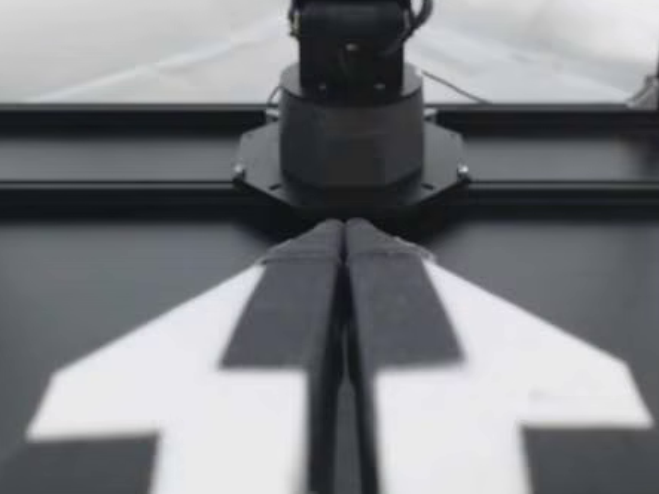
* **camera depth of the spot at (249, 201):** 0.800 meters
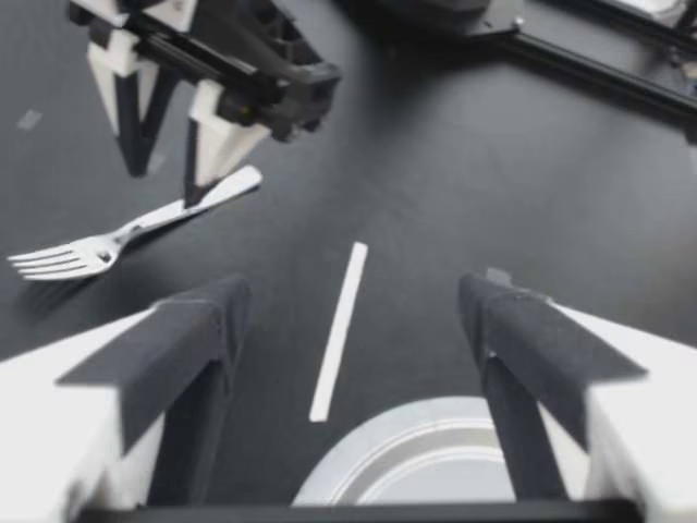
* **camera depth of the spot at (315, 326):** 0.438 meters
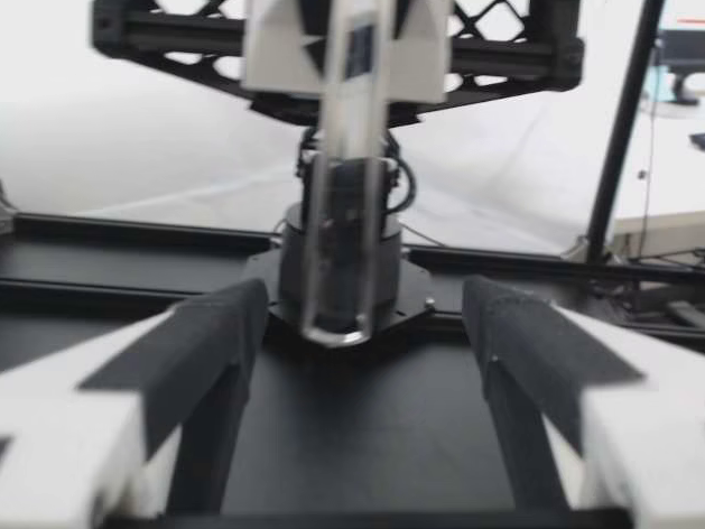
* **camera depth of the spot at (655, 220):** 0.963 meters
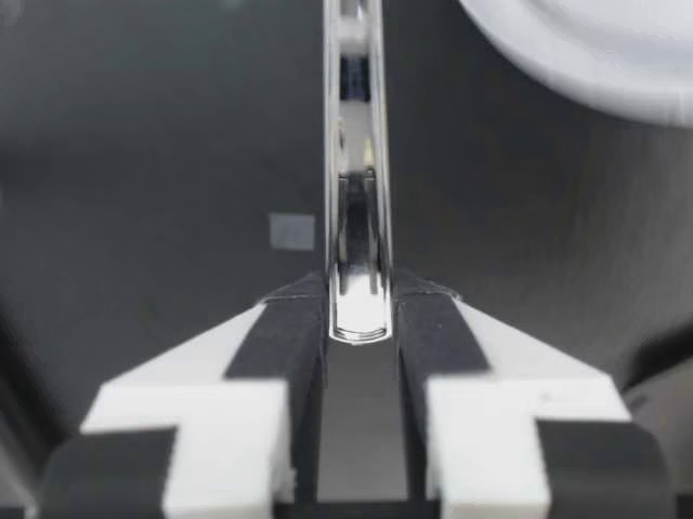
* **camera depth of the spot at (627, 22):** 0.283 meters
